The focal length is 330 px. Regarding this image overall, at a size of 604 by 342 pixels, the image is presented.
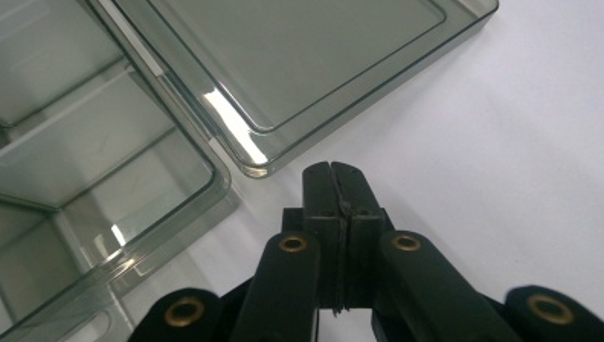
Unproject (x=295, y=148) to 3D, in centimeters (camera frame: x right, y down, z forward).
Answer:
(-0.3, -0.9, 14.1)

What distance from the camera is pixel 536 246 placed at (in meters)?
0.13

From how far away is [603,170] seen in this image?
0.14 metres

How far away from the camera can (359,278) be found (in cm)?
7.9

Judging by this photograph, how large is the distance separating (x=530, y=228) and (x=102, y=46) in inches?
7.65

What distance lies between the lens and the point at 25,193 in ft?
0.38

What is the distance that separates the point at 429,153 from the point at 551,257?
6.0cm

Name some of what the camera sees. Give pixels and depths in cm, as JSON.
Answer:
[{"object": "lid", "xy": [299, 38], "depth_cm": 15.9}]

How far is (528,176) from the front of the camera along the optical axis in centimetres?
13.5

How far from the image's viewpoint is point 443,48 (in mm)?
153

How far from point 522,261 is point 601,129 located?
7.0 centimetres

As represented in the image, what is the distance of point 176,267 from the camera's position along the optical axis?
0.425 feet

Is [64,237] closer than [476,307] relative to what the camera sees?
No

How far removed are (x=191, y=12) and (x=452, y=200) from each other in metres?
0.15

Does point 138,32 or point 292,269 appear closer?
point 292,269

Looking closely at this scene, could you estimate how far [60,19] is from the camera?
12.5 centimetres

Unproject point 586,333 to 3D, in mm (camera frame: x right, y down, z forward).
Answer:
(42, 24, 49)

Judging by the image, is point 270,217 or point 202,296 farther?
point 270,217
